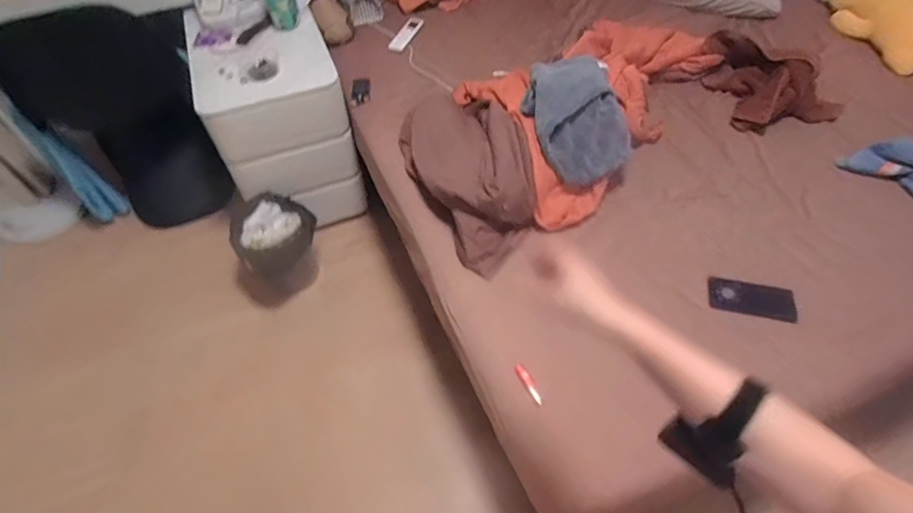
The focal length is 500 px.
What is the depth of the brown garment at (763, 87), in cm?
139.0
